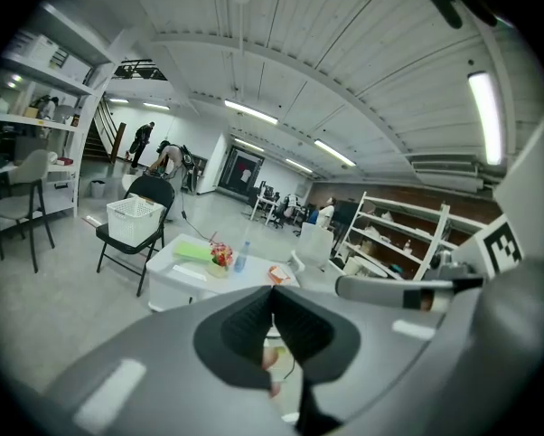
- Give the depth of point (388,184) relative to the camera.
Options: 542 cm | 942 cm | 312 cm
- 312 cm
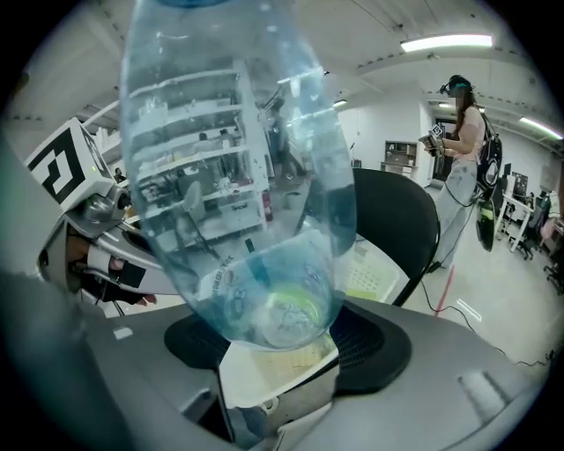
- Give the depth of point (383,291) relative to the camera.
Options: 23 cm | 49 cm
- 23 cm
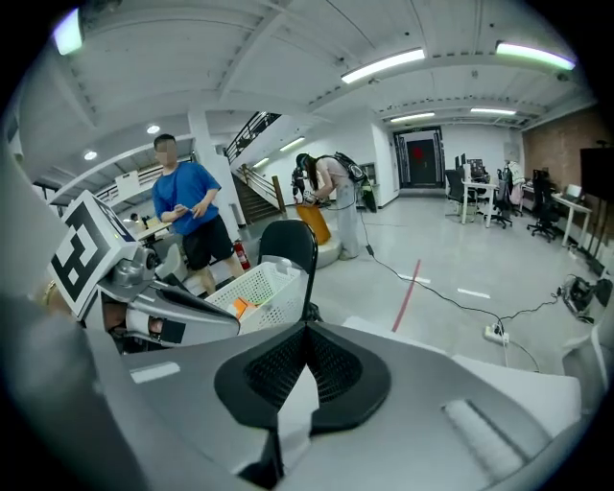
- Give the depth of point (393,166) relative to the camera.
Options: 684 cm | 159 cm | 258 cm | 420 cm
- 420 cm
